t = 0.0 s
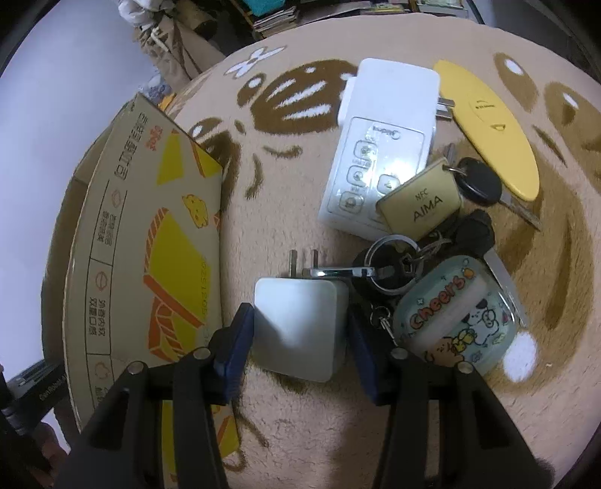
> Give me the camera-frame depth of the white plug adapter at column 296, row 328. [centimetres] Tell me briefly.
Maybe 10.2 centimeters.
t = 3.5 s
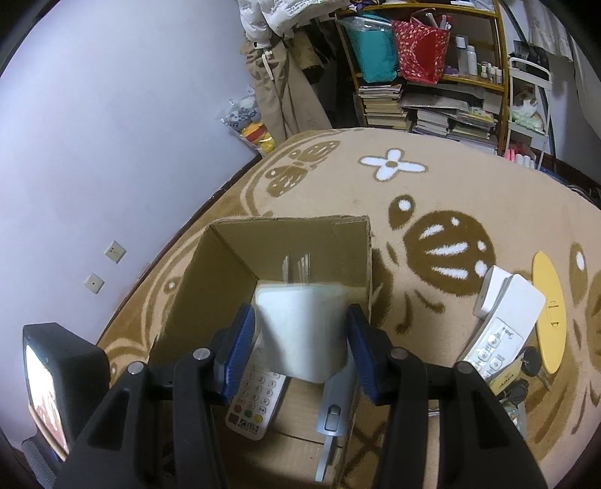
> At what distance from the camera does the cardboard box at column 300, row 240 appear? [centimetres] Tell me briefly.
Roughly 18.7 centimeters from the viewpoint.
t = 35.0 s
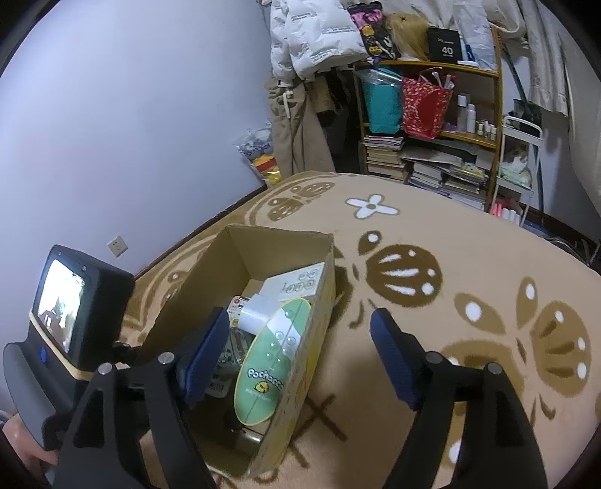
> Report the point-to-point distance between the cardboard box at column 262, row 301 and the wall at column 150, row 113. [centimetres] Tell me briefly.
110.7 centimeters or so.
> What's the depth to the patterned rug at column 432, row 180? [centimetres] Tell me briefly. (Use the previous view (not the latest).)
Roughly 28.5 centimeters from the viewpoint.
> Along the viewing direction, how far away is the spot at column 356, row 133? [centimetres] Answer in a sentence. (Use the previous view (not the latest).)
It's 44.3 centimeters away.
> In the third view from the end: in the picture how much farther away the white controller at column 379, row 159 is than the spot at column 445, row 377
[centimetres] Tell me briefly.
4.4 centimeters, approximately.
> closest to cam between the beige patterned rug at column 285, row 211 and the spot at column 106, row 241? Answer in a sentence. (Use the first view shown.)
The nearer one is the spot at column 106, row 241.
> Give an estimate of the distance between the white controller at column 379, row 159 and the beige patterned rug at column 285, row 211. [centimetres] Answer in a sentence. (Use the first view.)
I get 7.1 centimeters.
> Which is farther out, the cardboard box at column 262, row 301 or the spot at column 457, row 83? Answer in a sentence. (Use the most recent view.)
That would be the spot at column 457, row 83.
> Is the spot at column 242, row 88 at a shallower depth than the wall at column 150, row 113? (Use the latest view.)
no
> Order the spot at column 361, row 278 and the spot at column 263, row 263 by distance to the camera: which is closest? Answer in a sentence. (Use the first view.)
The closer one is the spot at column 361, row 278.
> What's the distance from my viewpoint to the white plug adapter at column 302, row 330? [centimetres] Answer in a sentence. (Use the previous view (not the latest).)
The white plug adapter at column 302, row 330 sits about 10.2 centimeters away.
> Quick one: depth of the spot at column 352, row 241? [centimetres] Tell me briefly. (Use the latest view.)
Around 37.1 centimeters.
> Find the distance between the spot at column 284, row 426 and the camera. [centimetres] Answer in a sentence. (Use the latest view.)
It's 15.2 centimeters away.
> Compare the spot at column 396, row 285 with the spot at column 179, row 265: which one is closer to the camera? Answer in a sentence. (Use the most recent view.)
I'd say the spot at column 396, row 285.
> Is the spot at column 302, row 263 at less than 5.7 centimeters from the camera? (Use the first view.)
no
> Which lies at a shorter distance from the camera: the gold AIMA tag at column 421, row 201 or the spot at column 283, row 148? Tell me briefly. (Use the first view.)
Looks like the gold AIMA tag at column 421, row 201.
